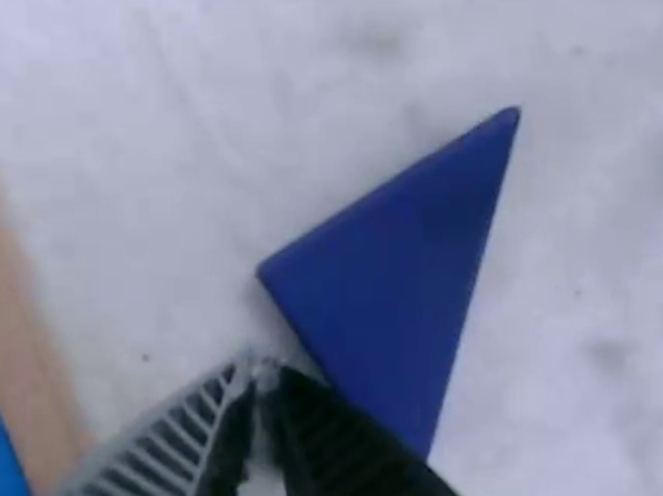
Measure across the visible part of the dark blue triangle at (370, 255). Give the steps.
Physical size ~ 2.9 cm
Edge pixels: (300, 236), (475, 284)
Apparent size = sqrt((475 - 300)**2 + (284 - 236)**2) = 181 px
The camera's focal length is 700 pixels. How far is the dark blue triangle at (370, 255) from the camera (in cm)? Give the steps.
Depth = focal length * physical size / apparent size = 700 * 2.9 / 181 = 11.2 cm
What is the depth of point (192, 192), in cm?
11.1
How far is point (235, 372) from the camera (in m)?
0.12
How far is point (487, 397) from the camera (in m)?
0.12
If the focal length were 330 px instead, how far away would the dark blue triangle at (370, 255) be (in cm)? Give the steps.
Depth = focal length * physical size / apparent size = 330 * 2.9 / 181 = 5.3 cm
